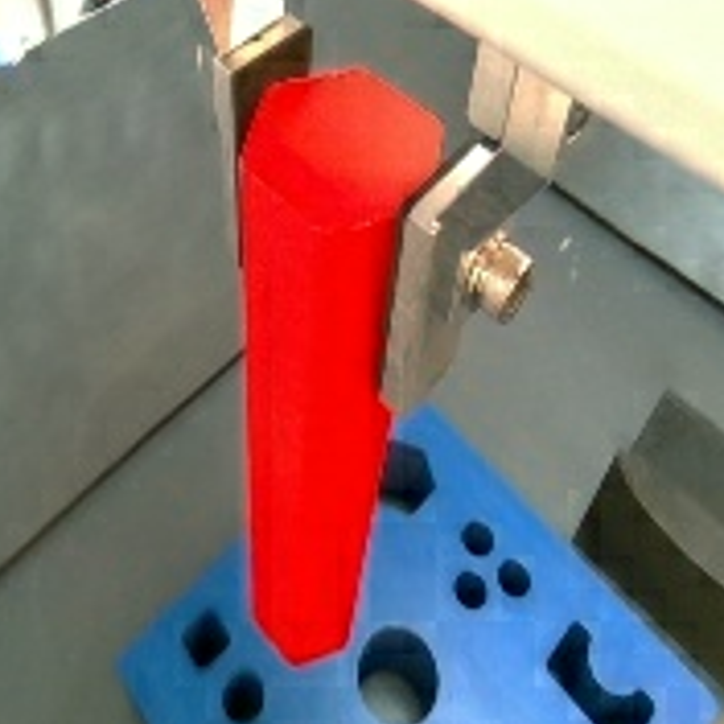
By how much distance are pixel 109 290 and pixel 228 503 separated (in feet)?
0.459

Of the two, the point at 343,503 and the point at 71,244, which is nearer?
the point at 343,503

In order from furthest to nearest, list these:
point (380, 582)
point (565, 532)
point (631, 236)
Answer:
point (631, 236) → point (565, 532) → point (380, 582)

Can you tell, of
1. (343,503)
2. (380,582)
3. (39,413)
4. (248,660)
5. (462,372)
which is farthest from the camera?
(462,372)

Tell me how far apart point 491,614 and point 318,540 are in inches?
8.59

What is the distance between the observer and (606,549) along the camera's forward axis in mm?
440

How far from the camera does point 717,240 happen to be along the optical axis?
0.606 metres

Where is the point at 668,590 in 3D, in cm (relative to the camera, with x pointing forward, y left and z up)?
(41.4, -19.0, -10.7)

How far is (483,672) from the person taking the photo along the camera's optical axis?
1.151 feet

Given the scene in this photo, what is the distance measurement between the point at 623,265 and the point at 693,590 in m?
0.262

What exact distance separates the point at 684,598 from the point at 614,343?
188 mm

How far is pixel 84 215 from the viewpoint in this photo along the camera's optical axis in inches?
16.65

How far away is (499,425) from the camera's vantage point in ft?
1.641

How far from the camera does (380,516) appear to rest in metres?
0.395

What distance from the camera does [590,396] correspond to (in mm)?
521

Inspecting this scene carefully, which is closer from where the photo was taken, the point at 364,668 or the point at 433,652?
the point at 433,652

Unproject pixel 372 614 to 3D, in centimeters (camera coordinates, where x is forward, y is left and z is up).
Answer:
(36.2, -0.6, -10.8)

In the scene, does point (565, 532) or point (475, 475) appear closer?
point (475, 475)

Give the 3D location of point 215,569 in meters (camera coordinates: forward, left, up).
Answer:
(0.368, 0.086, -0.092)

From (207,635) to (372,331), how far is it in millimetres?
279

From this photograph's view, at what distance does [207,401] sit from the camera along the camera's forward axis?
0.492 metres

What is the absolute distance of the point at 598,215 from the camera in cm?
62.6

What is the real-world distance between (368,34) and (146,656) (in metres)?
0.413
